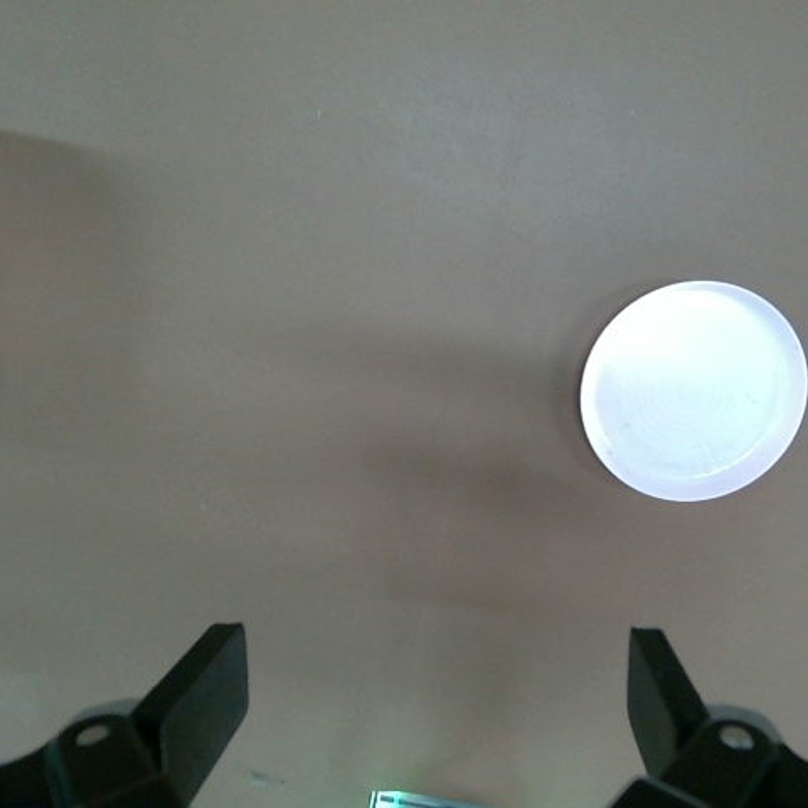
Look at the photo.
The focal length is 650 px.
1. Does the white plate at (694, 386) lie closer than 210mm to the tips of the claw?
Nope
